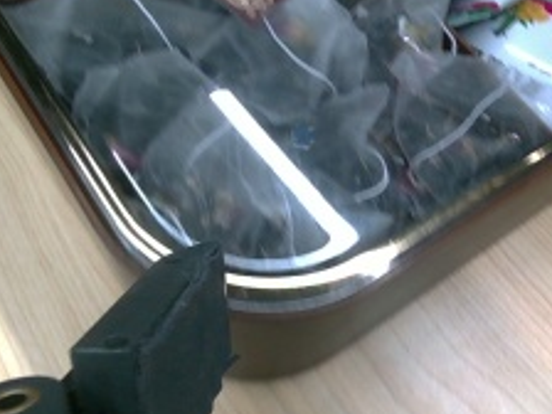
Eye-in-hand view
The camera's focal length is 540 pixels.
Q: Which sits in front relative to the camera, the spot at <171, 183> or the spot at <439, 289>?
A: That would be the spot at <171, 183>.
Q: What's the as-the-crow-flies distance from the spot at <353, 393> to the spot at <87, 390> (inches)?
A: That's roughly 4.6 inches.
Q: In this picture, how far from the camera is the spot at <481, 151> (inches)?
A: Estimated at 6.2 inches.
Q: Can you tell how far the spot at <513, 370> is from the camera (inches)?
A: It's about 6.8 inches away.
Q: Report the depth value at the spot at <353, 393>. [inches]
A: Somewhere near 6.5 inches.
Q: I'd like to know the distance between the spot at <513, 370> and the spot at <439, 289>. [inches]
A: Close to 1.5 inches.
